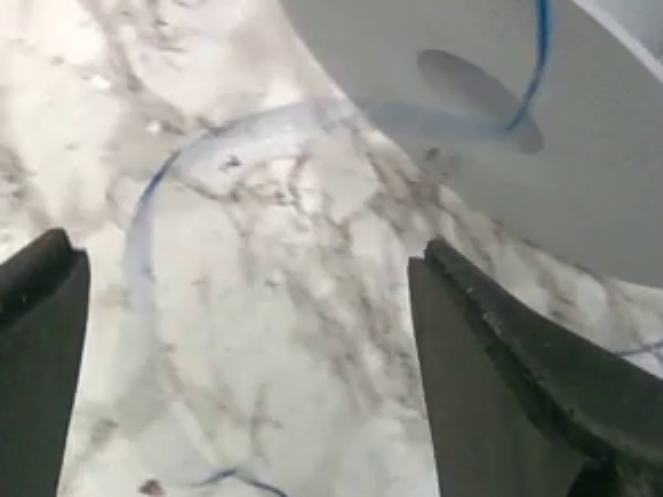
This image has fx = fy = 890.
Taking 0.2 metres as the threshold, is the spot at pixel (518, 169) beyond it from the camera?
Yes.
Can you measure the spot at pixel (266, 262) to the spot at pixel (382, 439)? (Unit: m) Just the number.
0.094
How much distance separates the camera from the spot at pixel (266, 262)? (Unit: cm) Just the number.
41.7
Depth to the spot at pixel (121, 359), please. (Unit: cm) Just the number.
41.2
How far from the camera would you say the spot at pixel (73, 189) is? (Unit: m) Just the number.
0.440
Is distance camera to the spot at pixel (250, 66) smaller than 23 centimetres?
No.
